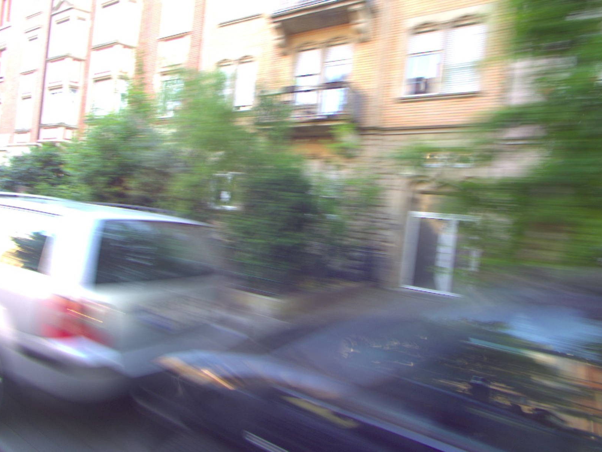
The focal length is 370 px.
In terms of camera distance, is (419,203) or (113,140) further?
(419,203)

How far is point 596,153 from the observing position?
367 cm

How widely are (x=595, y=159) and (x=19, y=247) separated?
5.41 metres

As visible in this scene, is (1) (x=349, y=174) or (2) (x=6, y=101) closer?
(1) (x=349, y=174)

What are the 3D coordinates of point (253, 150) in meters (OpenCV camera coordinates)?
(-0.94, -1.42, 7.25)

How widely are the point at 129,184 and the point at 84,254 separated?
5.81 m

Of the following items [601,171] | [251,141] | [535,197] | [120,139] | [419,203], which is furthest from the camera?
[419,203]

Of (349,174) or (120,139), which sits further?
(349,174)

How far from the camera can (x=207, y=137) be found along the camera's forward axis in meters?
5.78

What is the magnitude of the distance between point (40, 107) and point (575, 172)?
2608cm

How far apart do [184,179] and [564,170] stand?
5.81 m

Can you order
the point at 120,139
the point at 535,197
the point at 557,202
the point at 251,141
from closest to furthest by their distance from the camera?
the point at 557,202 → the point at 535,197 → the point at 251,141 → the point at 120,139

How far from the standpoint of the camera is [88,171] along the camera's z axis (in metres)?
8.00

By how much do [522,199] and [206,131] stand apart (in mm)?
4629

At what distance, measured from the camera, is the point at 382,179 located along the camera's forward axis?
446 inches

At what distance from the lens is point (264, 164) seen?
6.17 metres

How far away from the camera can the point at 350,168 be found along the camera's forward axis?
11.7 metres

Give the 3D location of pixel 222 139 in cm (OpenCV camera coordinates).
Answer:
(-125, -131, 585)

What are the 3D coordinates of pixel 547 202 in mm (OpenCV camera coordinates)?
(2616, -239, 4062)

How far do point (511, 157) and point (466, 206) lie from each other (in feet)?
2.13

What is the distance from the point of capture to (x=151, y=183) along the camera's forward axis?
306 inches

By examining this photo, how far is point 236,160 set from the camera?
6074 mm

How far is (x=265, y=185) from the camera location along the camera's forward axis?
5.94 metres
